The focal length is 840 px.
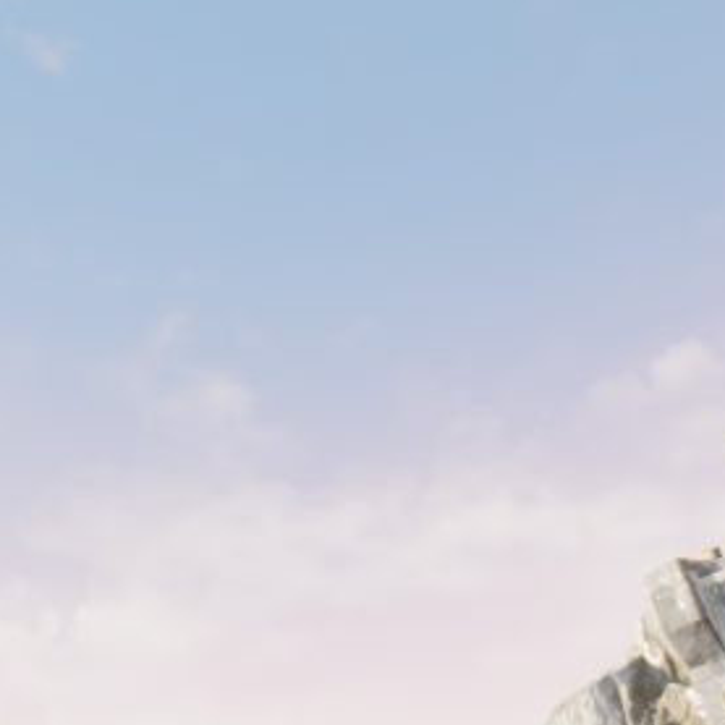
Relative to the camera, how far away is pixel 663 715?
1264 inches

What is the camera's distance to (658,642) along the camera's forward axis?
34.8 meters

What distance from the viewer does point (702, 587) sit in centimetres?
2863

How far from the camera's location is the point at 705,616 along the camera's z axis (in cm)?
2825

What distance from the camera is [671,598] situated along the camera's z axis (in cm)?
2901
